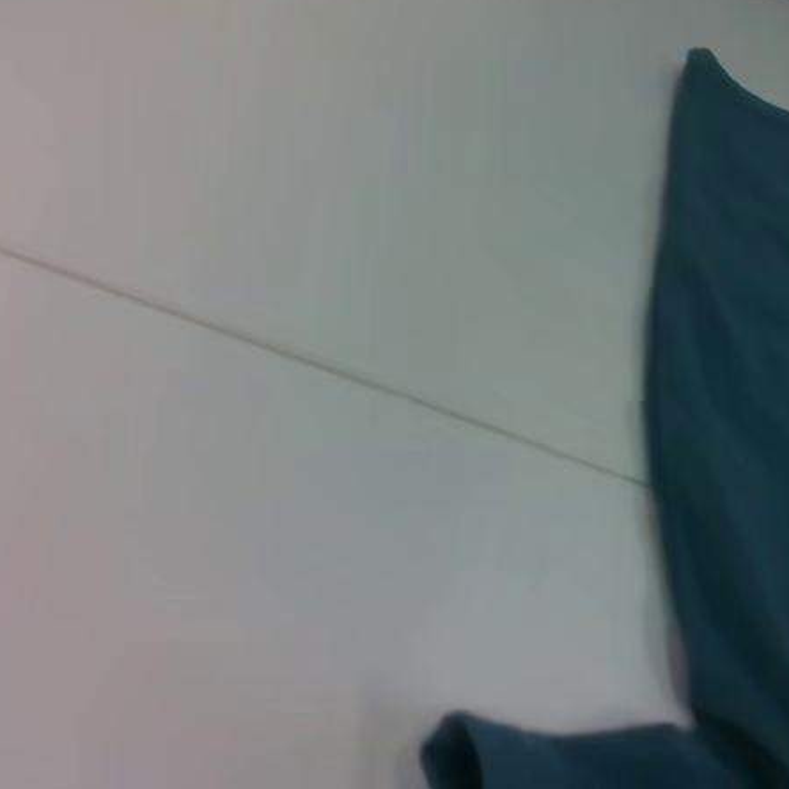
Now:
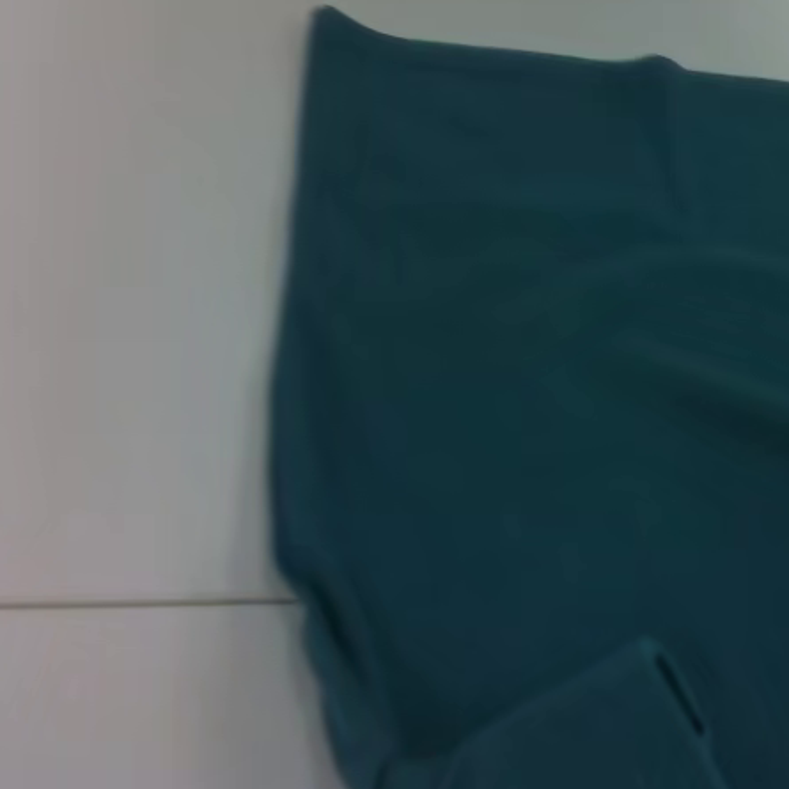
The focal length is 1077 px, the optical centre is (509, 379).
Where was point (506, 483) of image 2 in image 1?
out of view
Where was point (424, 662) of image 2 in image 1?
[788, 583]
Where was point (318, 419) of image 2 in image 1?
[690, 353]
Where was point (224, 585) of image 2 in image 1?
[603, 453]
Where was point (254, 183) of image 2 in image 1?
[630, 161]
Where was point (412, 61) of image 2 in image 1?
[770, 116]
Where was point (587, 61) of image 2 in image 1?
out of view
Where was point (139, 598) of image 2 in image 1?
[529, 434]
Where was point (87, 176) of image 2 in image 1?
[493, 107]
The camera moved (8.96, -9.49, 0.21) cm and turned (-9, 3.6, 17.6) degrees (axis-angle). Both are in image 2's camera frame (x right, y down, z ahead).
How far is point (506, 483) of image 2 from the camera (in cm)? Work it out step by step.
In image 1: out of view, so can't triangulate
Estimated depth: about 36.2 cm
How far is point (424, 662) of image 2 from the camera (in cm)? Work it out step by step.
In image 1: (788, 583)
Lens distortion: small
Corrected for the turn = (788, 583) rotated by (9, -3.6, -17.6) degrees = (737, 331)
Parallax in y = 331 - 662 = -331 px
Pixels from centre = 331 - 379 = -48 px
Depth = (focal length * move down - pixels from centre * move ahead) / parallax = (1077 * (-9.49) - (-48) * 0.21) / (-331) = (-10220.73 - (-10.08)) / (-331) = -10210.65 / (-331) = 30.8 cm
